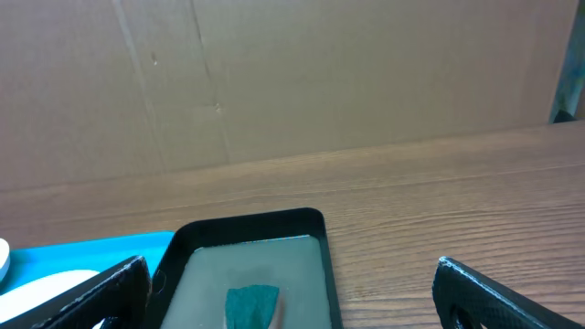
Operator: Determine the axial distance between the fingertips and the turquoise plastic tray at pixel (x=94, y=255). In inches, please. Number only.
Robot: 10
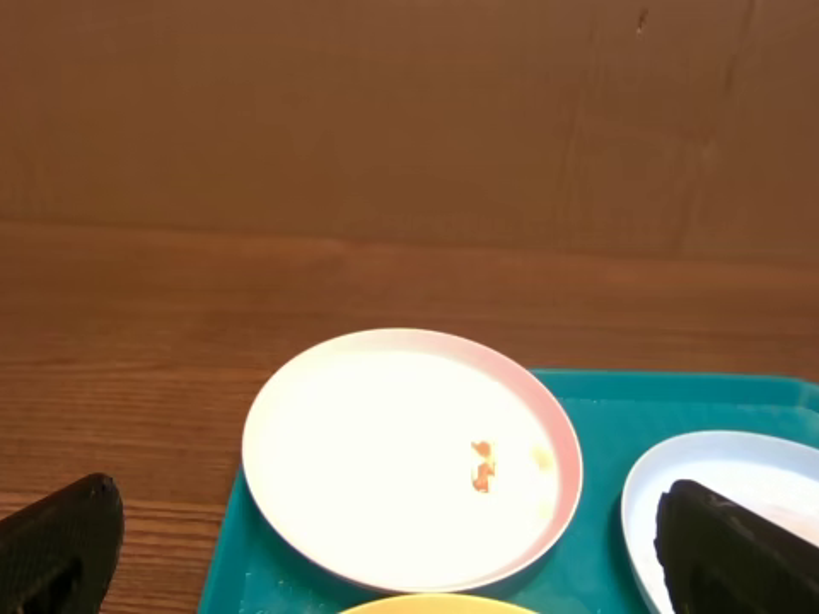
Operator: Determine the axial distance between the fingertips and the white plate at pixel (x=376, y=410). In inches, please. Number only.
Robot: 9
